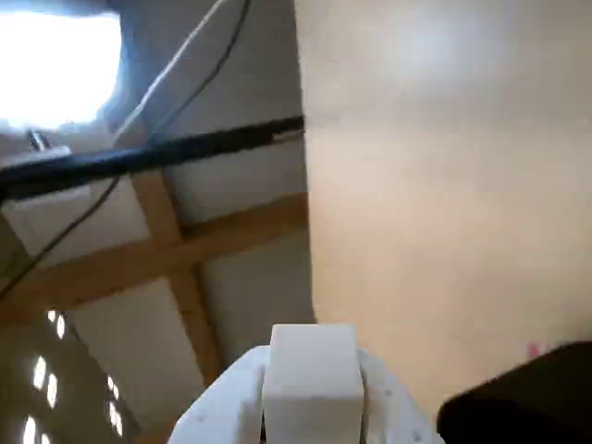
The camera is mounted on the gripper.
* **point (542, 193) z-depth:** 18 cm
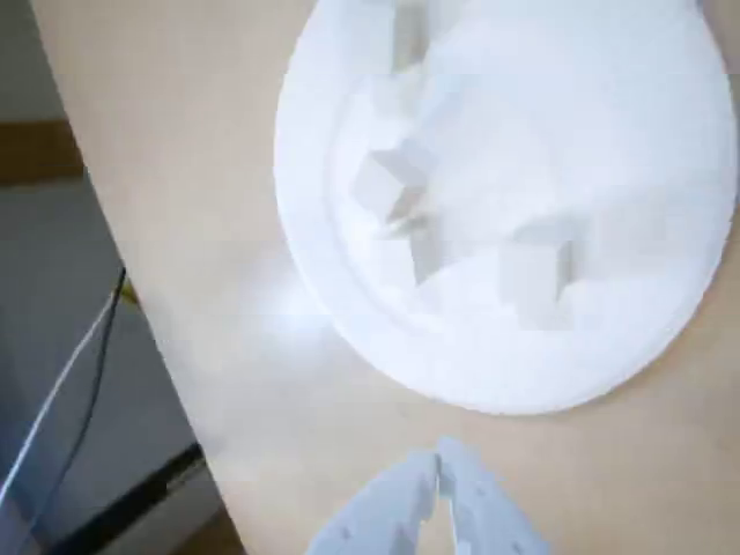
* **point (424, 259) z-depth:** 19 cm
